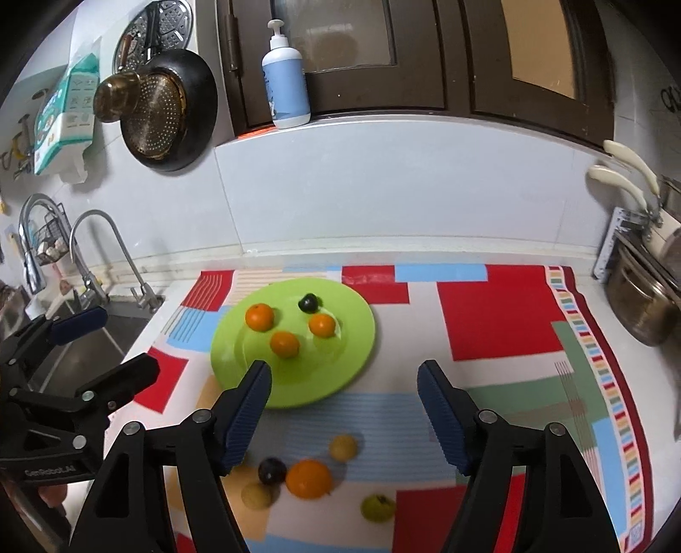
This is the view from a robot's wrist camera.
Prompt: Quick one: the dark plum at pixel (271,470) or the green plate at pixel (345,362), which is farther out from the camera?
Response: the green plate

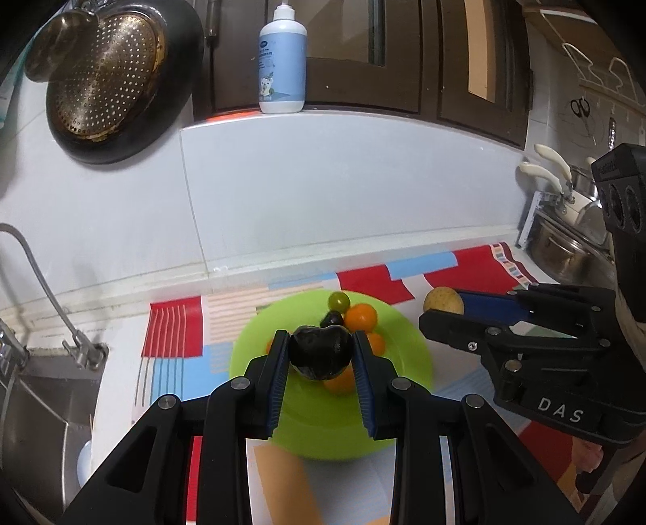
Prompt: Quick one: the shiny black heart-shaped fruit at pixel (321,355) or the spot at (325,74), which is farther out from the camera?
Response: the spot at (325,74)

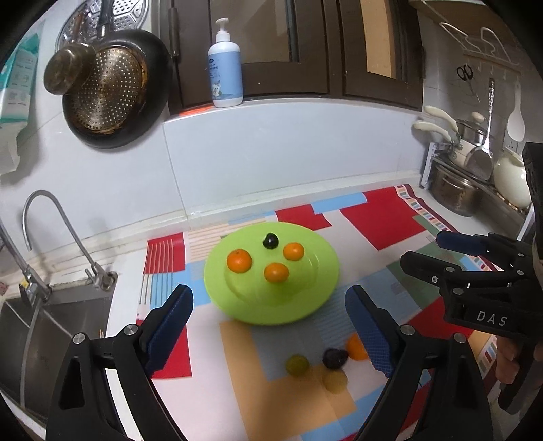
Prompt: Quick one: the soap bottle at pixel (224,68) or the dark plum at pixel (334,358), which is farther out from the camera?
Response: the soap bottle

